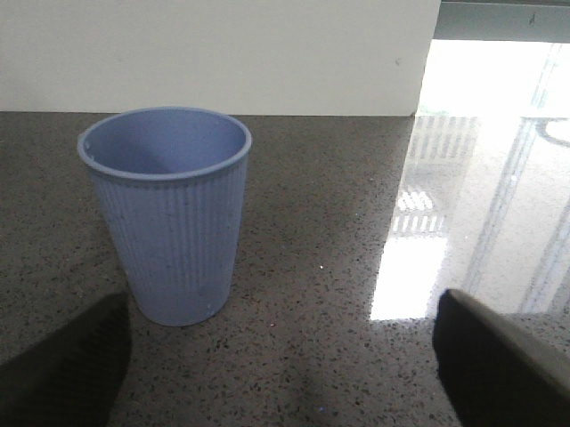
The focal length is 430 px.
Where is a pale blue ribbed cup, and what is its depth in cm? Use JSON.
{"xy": [170, 214], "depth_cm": 20.0}
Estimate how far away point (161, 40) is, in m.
0.48
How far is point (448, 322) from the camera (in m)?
0.10
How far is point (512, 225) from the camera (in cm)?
36.5
